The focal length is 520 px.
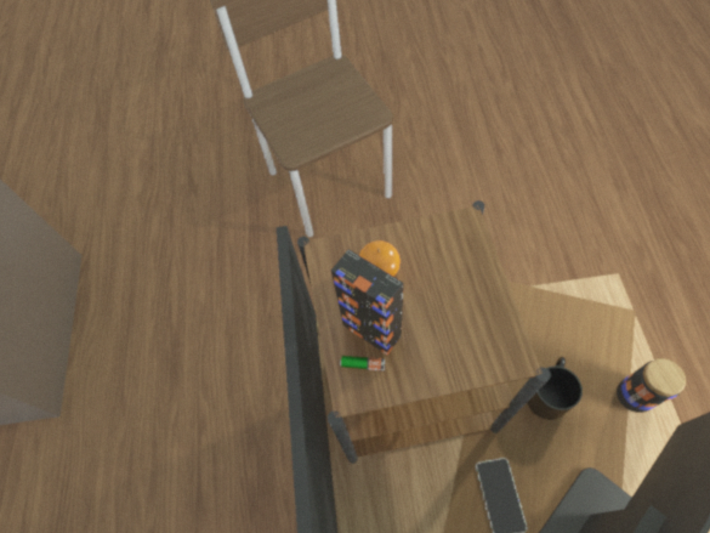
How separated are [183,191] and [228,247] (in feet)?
1.266

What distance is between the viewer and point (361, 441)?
1124 millimetres

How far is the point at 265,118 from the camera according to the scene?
74.83 inches

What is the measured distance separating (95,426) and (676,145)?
2.620 metres

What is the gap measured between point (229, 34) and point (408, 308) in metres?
1.308

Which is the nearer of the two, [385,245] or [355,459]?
[385,245]

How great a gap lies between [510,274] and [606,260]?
37.8 cm

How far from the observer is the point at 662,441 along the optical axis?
3.594 ft

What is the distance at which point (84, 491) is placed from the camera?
1763 millimetres

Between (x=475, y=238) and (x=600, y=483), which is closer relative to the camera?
(x=475, y=238)

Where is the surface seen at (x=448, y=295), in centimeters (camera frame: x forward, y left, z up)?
(84.2, -15.0, -4.7)

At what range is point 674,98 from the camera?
7.931 feet

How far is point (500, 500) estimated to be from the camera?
1051 mm

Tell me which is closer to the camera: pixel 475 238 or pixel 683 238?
pixel 475 238

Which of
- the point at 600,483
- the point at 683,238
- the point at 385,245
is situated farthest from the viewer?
the point at 683,238

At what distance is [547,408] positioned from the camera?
1064 millimetres

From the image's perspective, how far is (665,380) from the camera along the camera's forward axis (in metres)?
1.006

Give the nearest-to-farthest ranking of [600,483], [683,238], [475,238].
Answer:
[475,238]
[600,483]
[683,238]

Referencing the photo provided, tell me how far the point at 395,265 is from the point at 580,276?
1.453m

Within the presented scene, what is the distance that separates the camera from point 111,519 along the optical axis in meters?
1.716

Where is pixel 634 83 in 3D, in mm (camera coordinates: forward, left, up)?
(2479, -1307, 858)

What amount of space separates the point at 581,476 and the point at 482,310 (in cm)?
50.1

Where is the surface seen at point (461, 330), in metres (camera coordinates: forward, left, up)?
(0.812, -0.166, -0.100)
